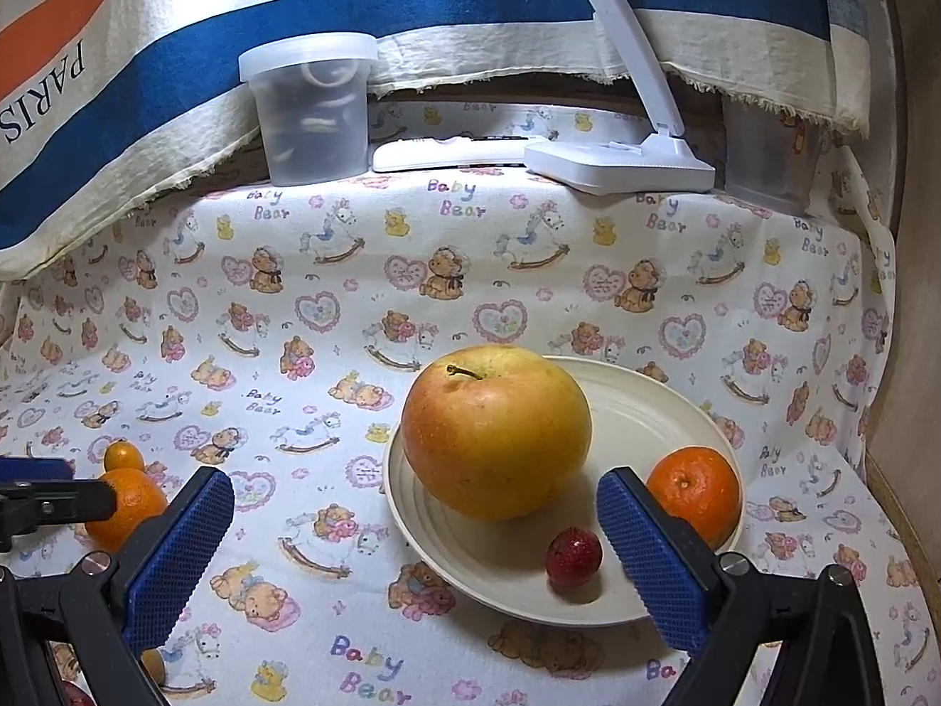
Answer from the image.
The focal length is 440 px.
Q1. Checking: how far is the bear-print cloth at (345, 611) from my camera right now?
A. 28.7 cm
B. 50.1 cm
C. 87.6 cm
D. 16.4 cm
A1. D

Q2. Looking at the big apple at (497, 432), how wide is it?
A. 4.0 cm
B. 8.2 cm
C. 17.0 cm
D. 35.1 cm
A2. B

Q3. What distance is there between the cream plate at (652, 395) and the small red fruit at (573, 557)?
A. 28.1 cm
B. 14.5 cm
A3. B

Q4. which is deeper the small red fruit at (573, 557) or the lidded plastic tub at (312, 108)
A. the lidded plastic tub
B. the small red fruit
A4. A

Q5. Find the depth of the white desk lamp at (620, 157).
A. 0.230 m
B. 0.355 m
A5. A

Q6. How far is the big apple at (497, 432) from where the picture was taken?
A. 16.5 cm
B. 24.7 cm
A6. A

